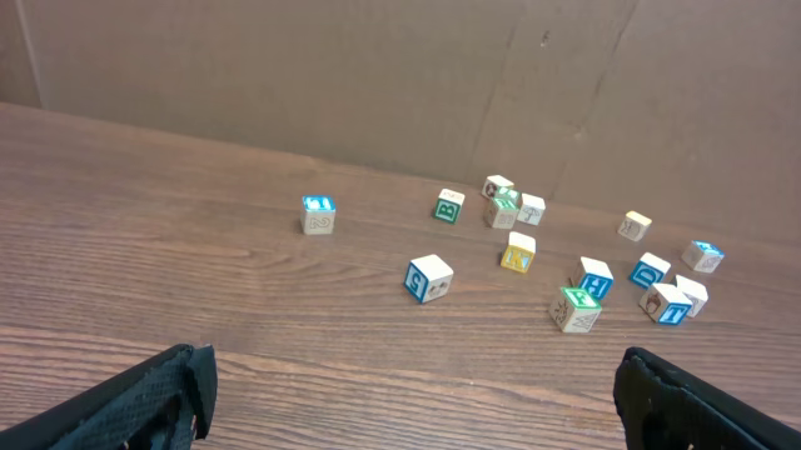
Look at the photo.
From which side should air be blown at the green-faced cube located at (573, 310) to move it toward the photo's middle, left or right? right
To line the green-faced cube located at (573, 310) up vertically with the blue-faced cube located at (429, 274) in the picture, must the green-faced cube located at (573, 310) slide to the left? yes
